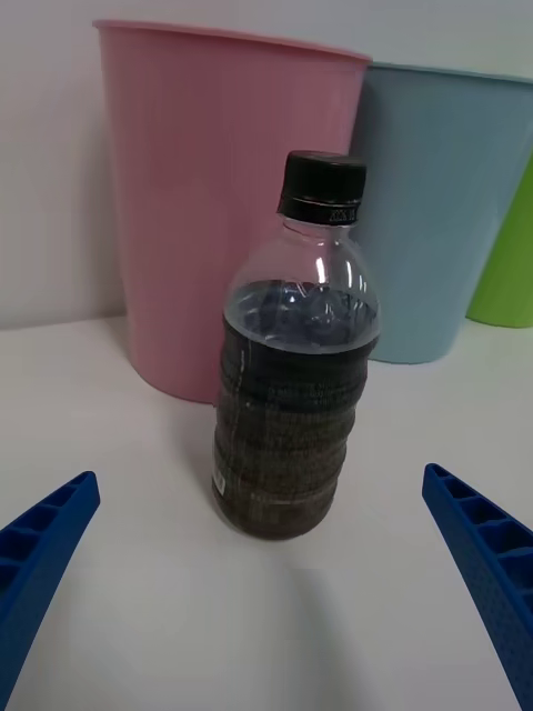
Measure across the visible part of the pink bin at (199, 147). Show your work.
Physical span ≈ 22.1 cm
Edges: (179, 395), (234, 32)
Span in pixels = √((234 − 179)² + (395 − 32)²) = 367 px
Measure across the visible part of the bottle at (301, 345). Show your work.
Physical span ≈ 6.1 cm
Edges: (224, 340), (370, 351)
Span in pixels = √((370 − 224)² + (351 − 340)²) = 146 px
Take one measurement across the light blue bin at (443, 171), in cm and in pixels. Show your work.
Physical span ≈ 22.1 cm
Edges: (420, 361), (450, 73)
Span in pixels = √((450 − 420)² + (361 − 73)²) = 290 px
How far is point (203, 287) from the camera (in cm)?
27.1
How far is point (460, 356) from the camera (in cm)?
41.9
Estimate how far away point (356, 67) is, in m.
0.233
